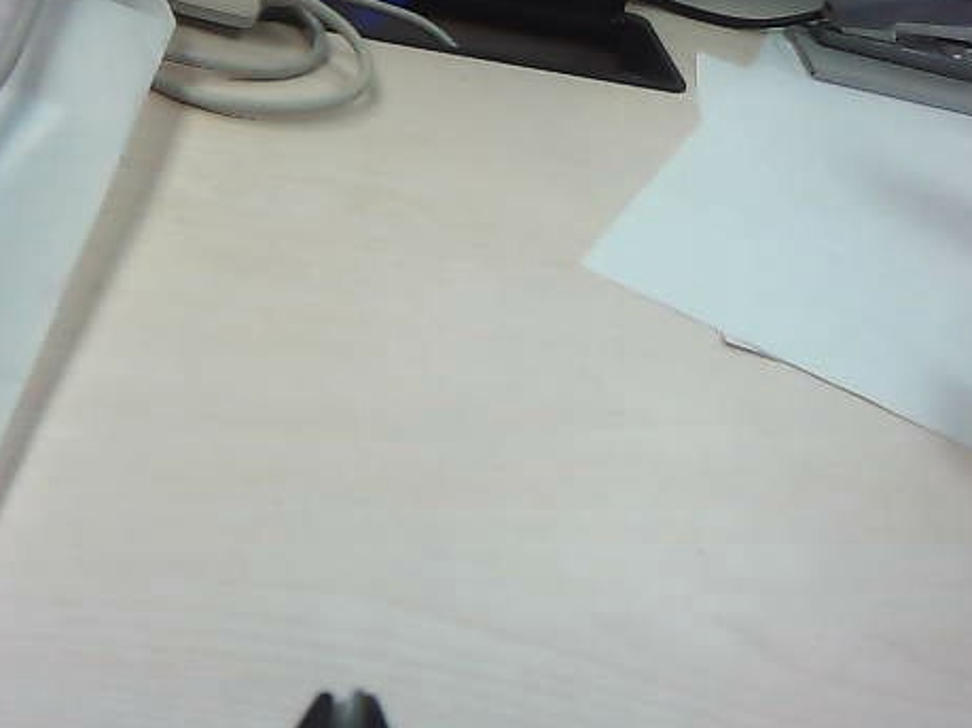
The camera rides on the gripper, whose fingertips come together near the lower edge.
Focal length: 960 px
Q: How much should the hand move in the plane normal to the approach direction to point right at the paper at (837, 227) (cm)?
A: 19.6cm to the right, 10.3cm down
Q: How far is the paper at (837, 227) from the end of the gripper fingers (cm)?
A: 42.6cm
